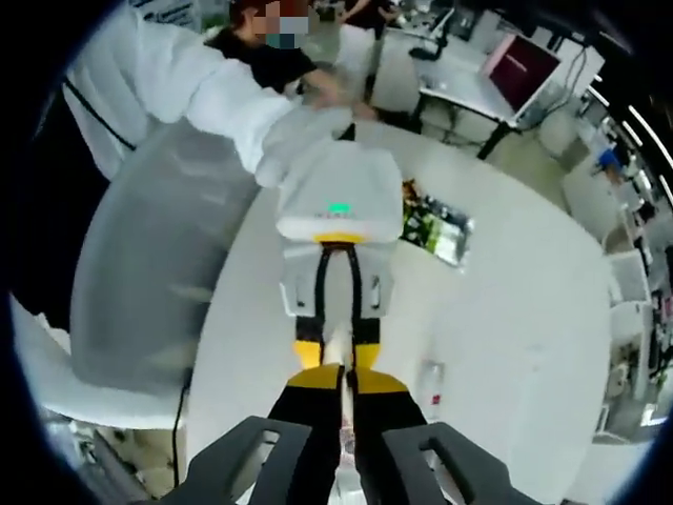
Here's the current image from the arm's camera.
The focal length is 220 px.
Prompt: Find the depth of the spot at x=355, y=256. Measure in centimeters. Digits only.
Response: 16.2

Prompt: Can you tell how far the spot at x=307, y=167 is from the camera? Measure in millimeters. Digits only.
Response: 97

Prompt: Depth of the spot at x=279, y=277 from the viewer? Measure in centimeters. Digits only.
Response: 30.5

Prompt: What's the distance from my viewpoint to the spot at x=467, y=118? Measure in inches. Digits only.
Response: 50.3

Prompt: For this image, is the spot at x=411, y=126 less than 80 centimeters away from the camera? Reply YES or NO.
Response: NO

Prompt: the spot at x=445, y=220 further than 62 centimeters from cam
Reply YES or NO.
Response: NO

